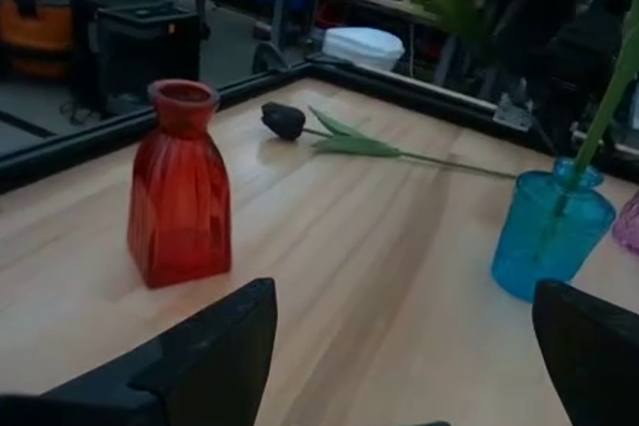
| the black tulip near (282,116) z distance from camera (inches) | 19.3 |
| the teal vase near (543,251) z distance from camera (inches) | 12.8 |
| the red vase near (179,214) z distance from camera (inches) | 10.4 |
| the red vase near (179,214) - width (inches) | 2.0 |
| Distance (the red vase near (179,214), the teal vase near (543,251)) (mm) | 235 |
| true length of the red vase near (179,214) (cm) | 11.6 |
